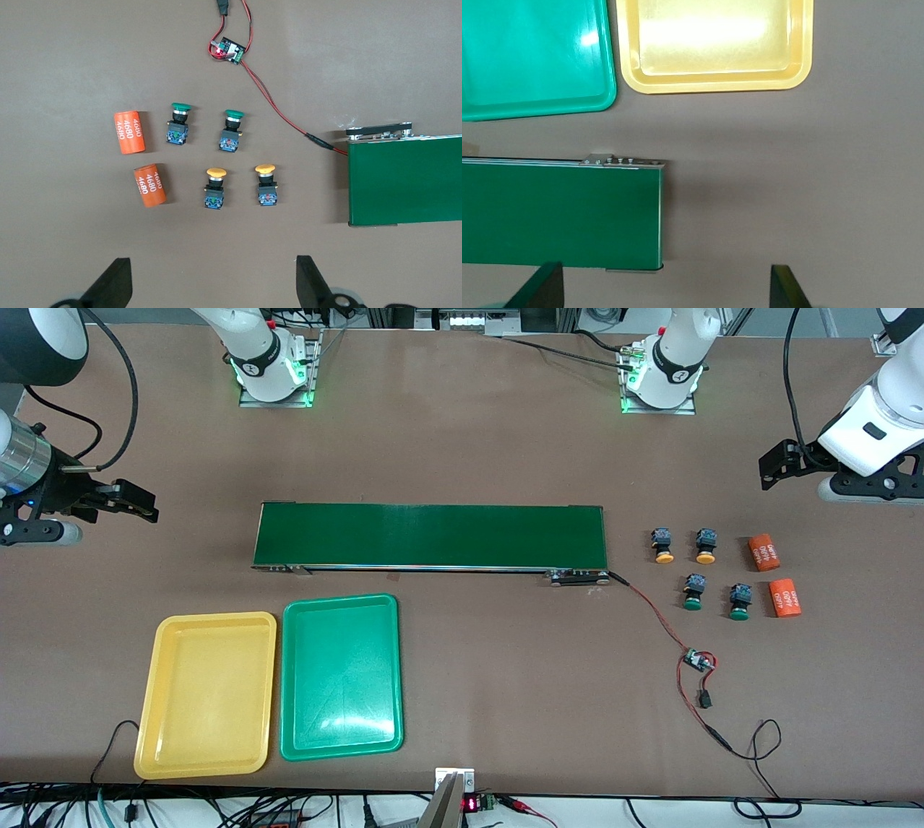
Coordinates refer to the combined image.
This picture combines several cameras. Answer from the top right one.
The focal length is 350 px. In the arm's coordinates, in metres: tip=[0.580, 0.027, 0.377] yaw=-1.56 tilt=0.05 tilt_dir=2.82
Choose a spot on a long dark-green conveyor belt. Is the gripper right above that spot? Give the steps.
Long dark-green conveyor belt: pixel (528, 212)
Where the gripper would land: (688, 143)
Offset right in the image ≈ -0.220 m
Offset up in the image ≈ -0.085 m
Image right, in the arm's axes = (cos(yaw), sin(yaw)) = (cos(-1.56), sin(-1.56)) = (0.011, -1.000)
Image up, in the arm's axes = (-sin(yaw), cos(yaw)) = (1.000, 0.011)
Move = offset right × image right + offset up × image up = -0.220 × (0.011, -1.000) + (-0.085) × (1.000, 0.011) = (-0.087, 0.219) m
New position = tip + move = (0.580, 0.027) + (-0.087, 0.219) = (0.493, 0.246) m
Length of the move = √((-0.087)² + 0.219²) = 0.236 m
Lined up (within 0.02 m)? 0.236 ≥ 0.02, so no
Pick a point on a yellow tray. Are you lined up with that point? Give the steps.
Yellow tray: pixel (715, 5)
Where the gripper would land: (688, 143)
Offset right in the image ≈ 0.042 m
Offset up in the image ≈ 0.199 m
Image right, in the arm's axes = (cos(yaw), sin(yaw)) = (cos(-1.56), sin(-1.56)) = (0.011, -1.000)
Image up, in the arm's axes = (-sin(yaw), cos(yaw)) = (1.000, 0.011)
Move = offset right × image right + offset up × image up = 0.042 × (0.011, -1.000) + 0.199 × (1.000, 0.011) = (0.199, -0.040) m
New position = tip + move = (0.580, 0.027) + (0.199, -0.040) = (0.779, -0.013) m
Length of the move = √(0.199² + (-0.040)²) = 0.203 m
Lined up (within 0.02 m)? 0.203 ≥ 0.02, so no
